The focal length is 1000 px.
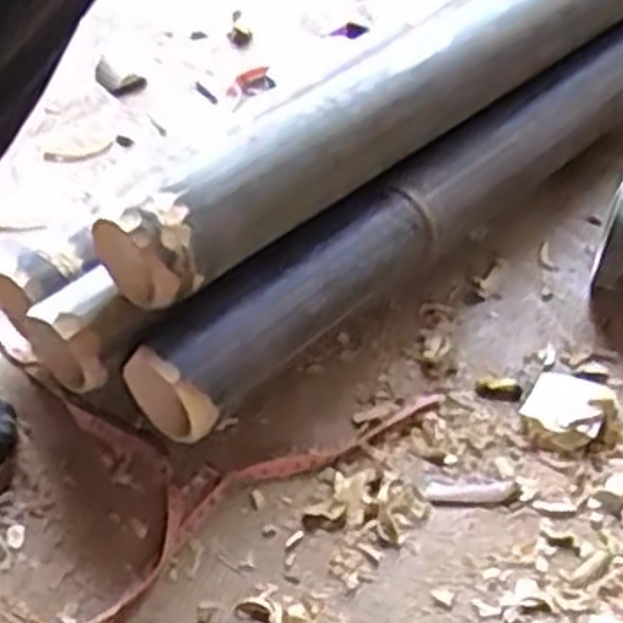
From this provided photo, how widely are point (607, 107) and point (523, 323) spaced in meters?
0.19

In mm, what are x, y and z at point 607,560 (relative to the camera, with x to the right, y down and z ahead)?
(167, 140, 554)

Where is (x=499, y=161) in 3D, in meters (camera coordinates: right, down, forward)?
(0.128, -0.100, 0.699)

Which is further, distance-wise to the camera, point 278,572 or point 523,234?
point 523,234

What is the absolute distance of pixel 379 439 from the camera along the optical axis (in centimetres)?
60.6

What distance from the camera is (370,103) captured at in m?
0.61

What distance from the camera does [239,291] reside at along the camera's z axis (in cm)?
57.9

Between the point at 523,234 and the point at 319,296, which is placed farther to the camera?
the point at 523,234

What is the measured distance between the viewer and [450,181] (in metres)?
0.66

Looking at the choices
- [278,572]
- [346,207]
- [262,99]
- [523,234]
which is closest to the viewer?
[278,572]

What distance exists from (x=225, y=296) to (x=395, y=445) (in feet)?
0.45

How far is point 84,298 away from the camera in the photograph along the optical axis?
22.39 inches

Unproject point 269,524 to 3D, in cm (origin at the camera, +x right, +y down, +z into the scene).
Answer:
(-2.4, 12.3, 57.0)

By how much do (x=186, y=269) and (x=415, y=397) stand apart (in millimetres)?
176

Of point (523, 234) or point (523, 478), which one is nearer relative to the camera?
point (523, 478)

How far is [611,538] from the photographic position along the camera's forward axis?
56.3 cm

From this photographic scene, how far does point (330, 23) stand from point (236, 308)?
0.42 meters

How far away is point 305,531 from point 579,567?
15.6 centimetres

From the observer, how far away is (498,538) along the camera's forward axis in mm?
564

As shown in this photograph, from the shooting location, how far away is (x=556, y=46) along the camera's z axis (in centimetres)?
71.3

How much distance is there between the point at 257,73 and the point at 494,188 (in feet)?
0.81

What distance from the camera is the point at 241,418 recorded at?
61.8 centimetres

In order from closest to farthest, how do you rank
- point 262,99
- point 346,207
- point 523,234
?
point 346,207
point 523,234
point 262,99
